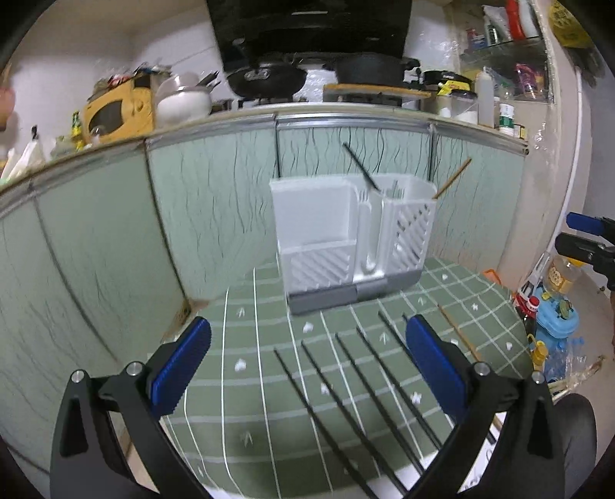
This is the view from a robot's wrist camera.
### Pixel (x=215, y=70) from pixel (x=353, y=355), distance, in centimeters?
137.0

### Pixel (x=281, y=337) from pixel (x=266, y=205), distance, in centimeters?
46.9

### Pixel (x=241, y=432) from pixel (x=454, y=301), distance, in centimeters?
37.8

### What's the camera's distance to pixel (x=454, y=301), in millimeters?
350

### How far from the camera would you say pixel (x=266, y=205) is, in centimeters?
69.0

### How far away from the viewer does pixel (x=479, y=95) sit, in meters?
0.529

